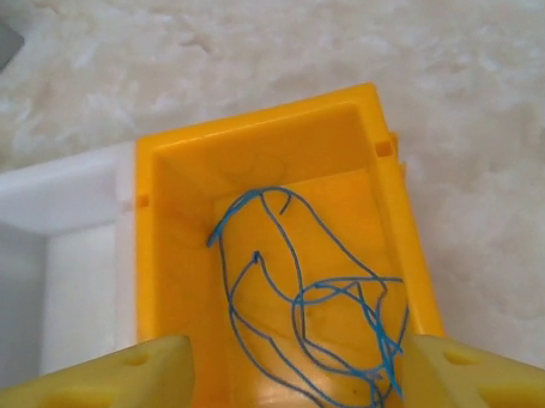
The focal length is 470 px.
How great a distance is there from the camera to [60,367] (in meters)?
0.29

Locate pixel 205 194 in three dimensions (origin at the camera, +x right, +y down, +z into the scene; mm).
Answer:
(-38, -6, 270)

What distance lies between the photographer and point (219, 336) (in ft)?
0.85

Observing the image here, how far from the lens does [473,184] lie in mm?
261

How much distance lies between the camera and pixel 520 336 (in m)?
0.23

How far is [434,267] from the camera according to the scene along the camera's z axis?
0.833ft

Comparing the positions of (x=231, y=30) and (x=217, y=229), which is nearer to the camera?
(x=217, y=229)

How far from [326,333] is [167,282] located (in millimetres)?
92

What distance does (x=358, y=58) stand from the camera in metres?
0.31

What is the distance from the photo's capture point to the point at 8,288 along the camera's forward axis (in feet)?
0.94

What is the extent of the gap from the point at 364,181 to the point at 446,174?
0.05m

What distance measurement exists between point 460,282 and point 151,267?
158 millimetres

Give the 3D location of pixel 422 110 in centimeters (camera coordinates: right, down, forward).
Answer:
(9.2, -5.7, 28.3)

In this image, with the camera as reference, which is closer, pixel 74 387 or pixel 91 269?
pixel 74 387

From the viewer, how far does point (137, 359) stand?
0.08 metres

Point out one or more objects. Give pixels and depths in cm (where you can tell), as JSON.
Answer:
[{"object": "blue cables", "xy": [301, 302]}, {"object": "yellow bin", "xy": [270, 127], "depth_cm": 22.0}]

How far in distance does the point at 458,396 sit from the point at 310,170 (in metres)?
0.20

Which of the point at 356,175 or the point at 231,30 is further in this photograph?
the point at 231,30
